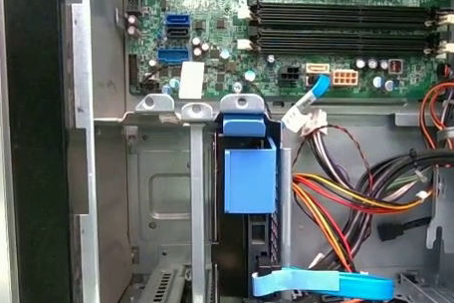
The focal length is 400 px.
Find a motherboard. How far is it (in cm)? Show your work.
Pixel: (276, 3)
Opposite edges: (124, 9), (449, 9)
Apparent size = 449 - 124 = 325 px
Real size ≈ 23.5 cm
Distance from the camera = focal length * real size / apparent size = 400 * 23.5 / 325 = 28.9 cm
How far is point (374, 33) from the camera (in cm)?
29.1
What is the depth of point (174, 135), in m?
0.31
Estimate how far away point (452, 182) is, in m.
0.27
